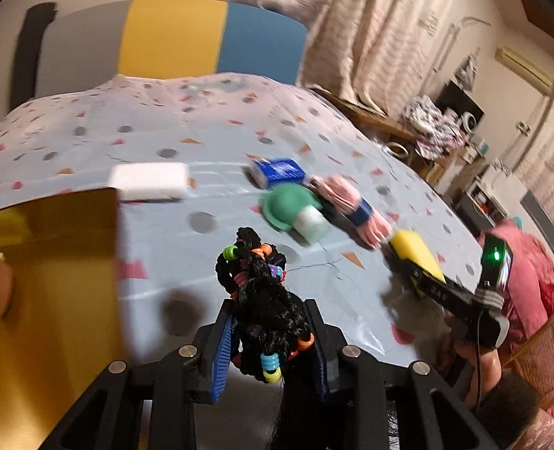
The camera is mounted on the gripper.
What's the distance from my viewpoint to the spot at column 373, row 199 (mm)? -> 435 mm
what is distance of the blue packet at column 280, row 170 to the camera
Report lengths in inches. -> 13.6 in
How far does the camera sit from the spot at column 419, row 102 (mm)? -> 1490 mm
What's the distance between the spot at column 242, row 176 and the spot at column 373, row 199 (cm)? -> 25.3 cm
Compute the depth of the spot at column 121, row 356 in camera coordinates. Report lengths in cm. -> 13.4 cm
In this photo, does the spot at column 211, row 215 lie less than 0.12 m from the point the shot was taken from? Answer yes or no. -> No
